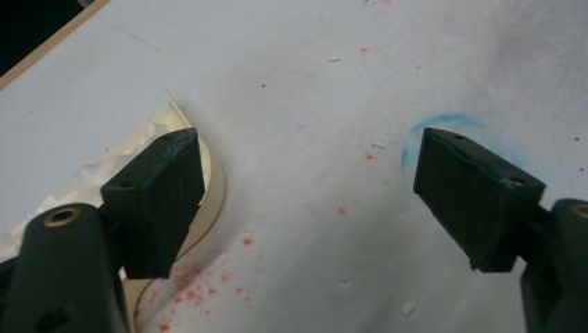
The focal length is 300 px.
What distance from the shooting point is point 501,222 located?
7.3 cm

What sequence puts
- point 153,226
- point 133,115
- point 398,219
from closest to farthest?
point 153,226 → point 398,219 → point 133,115

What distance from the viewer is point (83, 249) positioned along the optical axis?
2.37 inches

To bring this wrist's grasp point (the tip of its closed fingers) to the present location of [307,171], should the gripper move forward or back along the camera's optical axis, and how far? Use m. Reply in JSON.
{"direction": "forward", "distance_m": 0.041}

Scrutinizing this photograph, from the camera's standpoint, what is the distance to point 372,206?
0.427ft

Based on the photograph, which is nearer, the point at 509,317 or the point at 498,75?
the point at 509,317

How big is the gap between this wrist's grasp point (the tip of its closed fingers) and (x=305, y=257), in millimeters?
48

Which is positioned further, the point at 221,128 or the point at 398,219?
the point at 221,128

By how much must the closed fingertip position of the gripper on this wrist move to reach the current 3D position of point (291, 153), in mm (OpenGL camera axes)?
(-6, 2, -49)

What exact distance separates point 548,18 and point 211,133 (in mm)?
187

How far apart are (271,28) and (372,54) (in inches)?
3.23

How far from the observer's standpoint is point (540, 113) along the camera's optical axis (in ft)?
0.418

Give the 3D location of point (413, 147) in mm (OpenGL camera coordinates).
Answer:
(55, 9, -137)

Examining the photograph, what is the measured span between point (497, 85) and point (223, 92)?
15.2cm

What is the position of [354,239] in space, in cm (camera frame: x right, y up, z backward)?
(2.5, -3.0, -12.6)

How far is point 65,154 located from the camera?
218 millimetres

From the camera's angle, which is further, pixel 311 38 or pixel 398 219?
pixel 311 38

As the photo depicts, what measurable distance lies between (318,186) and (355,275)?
0.043 meters

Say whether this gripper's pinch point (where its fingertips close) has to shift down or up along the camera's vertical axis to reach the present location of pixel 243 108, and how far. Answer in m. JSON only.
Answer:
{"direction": "up", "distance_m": 0.031}

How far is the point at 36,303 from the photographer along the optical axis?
4.9 centimetres

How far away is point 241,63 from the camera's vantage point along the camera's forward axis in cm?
20.6

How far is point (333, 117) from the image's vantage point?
15.9cm

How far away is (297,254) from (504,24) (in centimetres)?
15.7

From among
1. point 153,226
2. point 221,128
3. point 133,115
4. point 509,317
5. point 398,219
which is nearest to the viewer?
point 153,226

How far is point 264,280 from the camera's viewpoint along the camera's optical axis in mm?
129

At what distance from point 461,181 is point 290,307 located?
0.263ft

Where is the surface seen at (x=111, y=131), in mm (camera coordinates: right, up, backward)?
(-131, 26, -215)
